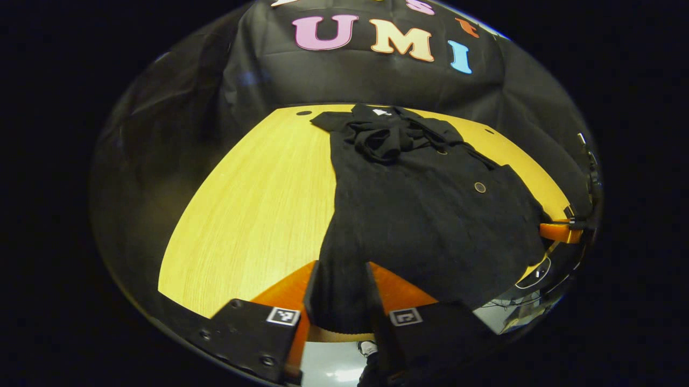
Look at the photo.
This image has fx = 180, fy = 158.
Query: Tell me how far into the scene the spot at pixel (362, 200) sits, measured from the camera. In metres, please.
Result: 0.192 metres
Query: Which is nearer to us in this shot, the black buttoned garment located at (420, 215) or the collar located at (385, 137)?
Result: the black buttoned garment
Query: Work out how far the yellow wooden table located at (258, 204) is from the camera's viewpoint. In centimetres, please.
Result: 19.1 centimetres
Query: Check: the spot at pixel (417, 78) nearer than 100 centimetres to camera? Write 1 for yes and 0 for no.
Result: 1
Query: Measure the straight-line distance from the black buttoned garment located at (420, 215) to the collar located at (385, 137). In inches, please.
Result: 5.9 inches
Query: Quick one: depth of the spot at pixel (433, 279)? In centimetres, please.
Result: 11.7 centimetres
